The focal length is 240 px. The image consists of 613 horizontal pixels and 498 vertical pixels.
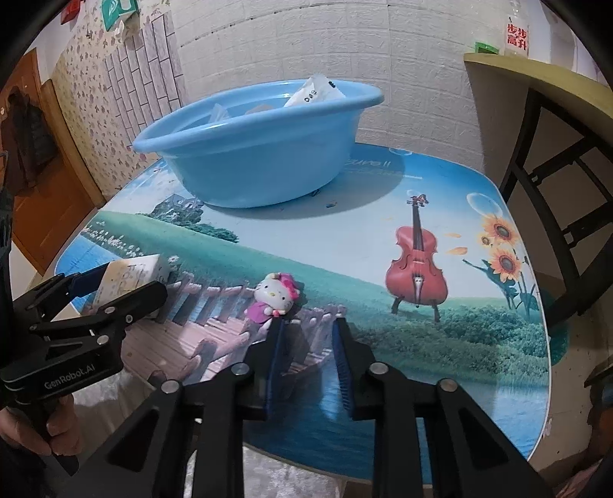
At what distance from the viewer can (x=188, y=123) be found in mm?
240

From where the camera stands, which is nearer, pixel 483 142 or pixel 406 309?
pixel 406 309

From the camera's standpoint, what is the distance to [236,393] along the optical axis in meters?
0.067

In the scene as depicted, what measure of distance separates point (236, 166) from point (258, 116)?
0.052m

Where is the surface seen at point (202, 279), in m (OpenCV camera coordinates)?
(-0.078, 0.013, 0.163)

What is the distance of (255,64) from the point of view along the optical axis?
19.82 inches

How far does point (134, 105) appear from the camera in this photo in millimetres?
701

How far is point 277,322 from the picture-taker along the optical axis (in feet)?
0.371

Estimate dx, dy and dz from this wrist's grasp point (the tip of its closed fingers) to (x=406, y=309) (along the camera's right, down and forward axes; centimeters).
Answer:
(6.1, -0.7, 0.7)

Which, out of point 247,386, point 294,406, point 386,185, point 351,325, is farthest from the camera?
point 386,185

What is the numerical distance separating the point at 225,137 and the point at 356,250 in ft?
0.398

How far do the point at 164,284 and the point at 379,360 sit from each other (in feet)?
0.540

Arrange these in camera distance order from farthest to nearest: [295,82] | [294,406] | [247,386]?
[295,82], [294,406], [247,386]

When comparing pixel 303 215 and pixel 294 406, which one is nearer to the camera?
pixel 294 406

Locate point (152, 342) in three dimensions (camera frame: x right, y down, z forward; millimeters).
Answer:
(-107, 55, 130)

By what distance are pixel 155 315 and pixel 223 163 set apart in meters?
0.122

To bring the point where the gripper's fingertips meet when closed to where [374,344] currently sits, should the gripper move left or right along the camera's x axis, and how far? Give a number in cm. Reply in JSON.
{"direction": "right", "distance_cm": 3.7}

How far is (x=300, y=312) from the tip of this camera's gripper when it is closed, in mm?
14

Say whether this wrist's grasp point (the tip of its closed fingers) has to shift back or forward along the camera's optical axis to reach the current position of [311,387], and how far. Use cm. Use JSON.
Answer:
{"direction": "back", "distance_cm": 1.8}

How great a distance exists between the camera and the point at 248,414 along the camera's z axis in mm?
65

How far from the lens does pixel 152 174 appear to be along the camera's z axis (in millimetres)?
329

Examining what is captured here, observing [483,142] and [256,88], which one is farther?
[483,142]

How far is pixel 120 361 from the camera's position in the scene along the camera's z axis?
79mm

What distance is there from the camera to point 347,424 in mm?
96

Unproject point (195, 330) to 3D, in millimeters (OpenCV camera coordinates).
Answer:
(-73, 44, 136)

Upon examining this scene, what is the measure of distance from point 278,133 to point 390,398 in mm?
153

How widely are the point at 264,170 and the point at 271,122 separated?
5.2 centimetres
